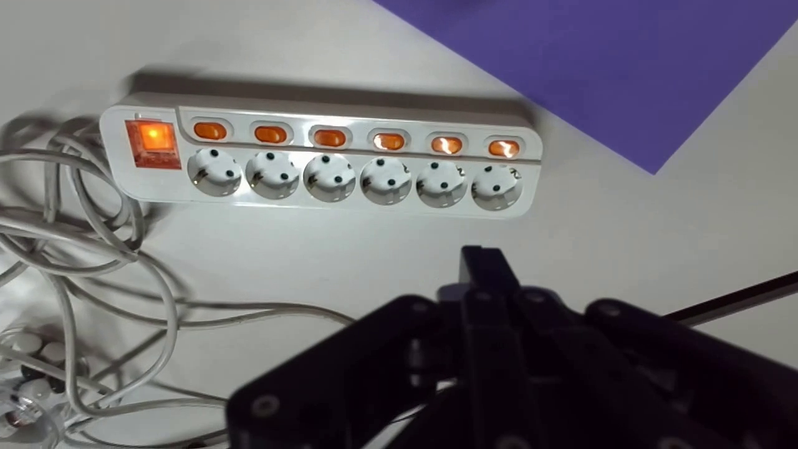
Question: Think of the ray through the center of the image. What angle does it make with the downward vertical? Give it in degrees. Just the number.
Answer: 30

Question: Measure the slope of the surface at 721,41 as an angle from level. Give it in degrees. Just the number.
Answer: 2

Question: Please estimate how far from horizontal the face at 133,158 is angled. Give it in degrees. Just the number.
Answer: 2

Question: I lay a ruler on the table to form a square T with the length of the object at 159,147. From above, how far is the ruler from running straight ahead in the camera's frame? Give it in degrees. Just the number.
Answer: 4

